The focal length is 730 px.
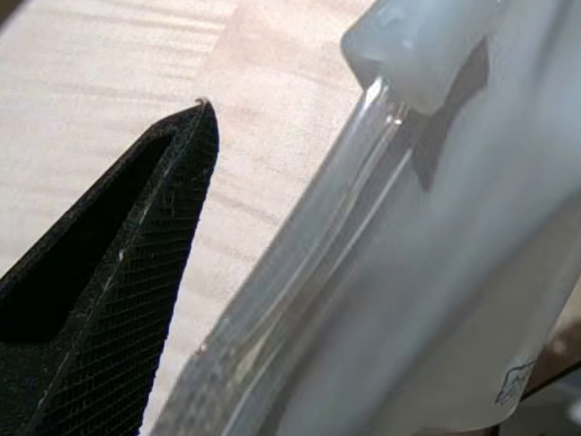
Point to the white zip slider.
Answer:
(420,29)

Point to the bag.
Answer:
(563,79)

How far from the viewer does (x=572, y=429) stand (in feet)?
2.318

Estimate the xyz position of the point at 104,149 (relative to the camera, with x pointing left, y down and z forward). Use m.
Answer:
(0.064, -0.025, 0.272)

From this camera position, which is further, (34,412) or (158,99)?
(158,99)

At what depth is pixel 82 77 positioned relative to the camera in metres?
0.292

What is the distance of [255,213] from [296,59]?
0.247 ft

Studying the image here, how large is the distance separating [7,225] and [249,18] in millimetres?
124

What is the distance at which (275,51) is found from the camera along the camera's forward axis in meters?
0.298

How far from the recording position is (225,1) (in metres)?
0.315

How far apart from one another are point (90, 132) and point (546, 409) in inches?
23.22

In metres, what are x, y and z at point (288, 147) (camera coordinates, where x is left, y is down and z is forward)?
(0.000, -0.026, 0.270)

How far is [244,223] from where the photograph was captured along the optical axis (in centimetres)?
25.3

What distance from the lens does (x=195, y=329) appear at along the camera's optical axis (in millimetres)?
233

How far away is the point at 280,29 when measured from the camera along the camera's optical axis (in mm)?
305

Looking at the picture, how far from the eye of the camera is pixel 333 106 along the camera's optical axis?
11.08 inches

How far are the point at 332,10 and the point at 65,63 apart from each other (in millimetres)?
107

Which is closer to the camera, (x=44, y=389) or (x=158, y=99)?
(x=44, y=389)
